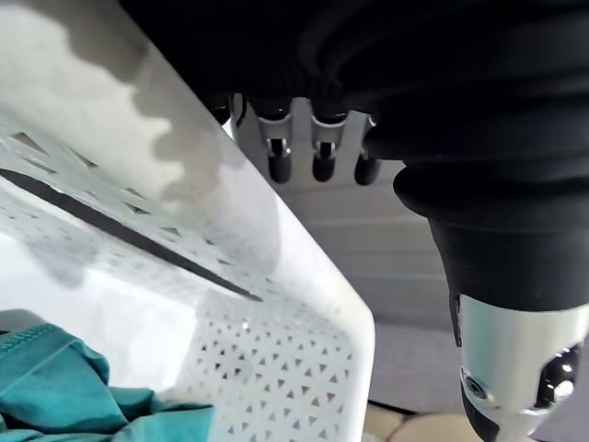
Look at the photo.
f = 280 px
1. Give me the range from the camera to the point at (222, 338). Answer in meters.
0.269m or so.
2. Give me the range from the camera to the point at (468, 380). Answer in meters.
0.128m or so.
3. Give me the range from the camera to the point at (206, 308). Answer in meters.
0.280m or so.
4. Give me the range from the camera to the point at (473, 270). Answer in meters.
0.061m or so.
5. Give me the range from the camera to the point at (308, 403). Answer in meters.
0.208m or so.
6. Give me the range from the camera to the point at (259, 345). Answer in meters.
0.249m or so.
